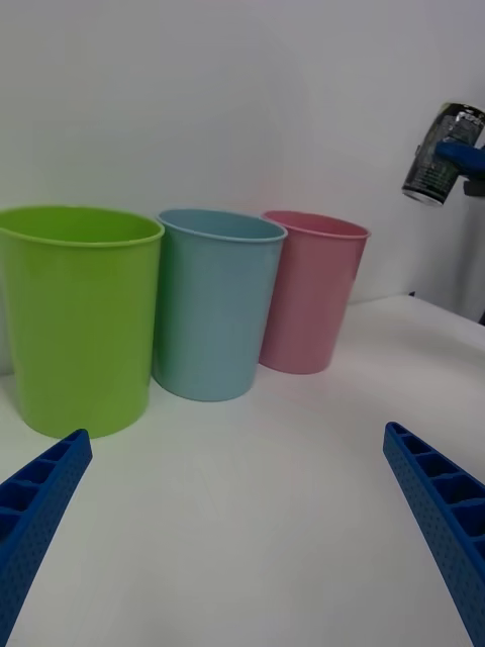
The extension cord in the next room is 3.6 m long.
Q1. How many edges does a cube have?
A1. Twelve edges

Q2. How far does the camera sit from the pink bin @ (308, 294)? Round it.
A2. 22 inches

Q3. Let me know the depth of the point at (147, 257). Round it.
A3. 15 inches

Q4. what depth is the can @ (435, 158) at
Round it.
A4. 17 inches

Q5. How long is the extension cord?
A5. 3.6 m

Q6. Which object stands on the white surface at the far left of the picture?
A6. It is a green bin.

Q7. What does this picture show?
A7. Three bins in green, light blue and pink stand in a row on a white surface against a pale wall, while a dark drink can is held up at the upper right.

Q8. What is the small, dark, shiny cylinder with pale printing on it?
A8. A drink can

